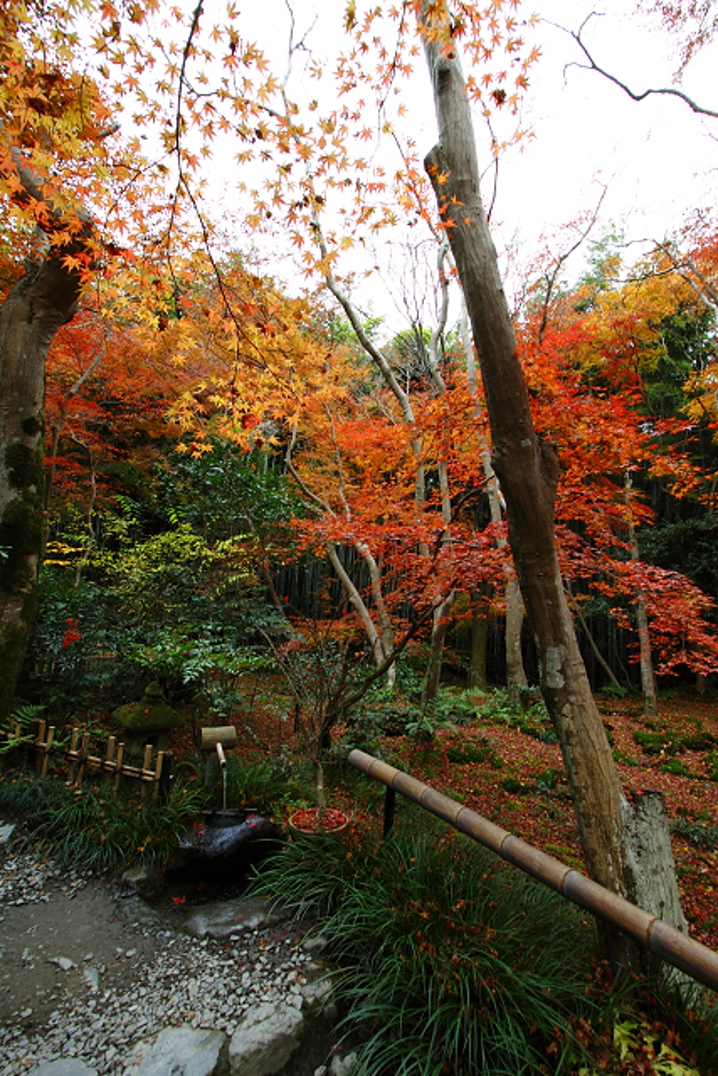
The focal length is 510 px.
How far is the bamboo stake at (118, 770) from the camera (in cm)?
351.4
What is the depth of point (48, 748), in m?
3.77
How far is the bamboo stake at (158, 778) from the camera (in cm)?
338.7
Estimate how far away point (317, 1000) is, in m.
2.27
